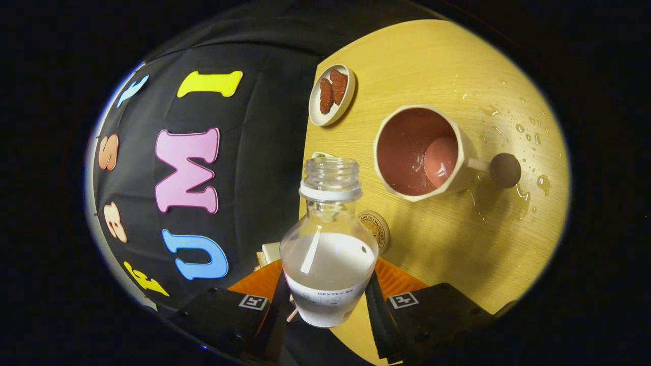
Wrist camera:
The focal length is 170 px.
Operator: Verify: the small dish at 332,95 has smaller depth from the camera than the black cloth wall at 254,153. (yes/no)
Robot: yes
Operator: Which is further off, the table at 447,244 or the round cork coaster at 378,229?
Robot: round cork coaster
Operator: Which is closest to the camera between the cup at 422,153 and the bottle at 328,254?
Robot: bottle
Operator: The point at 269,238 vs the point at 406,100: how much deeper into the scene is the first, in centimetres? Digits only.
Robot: 43.3
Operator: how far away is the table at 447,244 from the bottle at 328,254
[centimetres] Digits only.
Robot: 18.1
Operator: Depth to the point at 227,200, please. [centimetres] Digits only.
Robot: 55.1
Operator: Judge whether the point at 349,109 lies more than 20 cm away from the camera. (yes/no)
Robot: yes
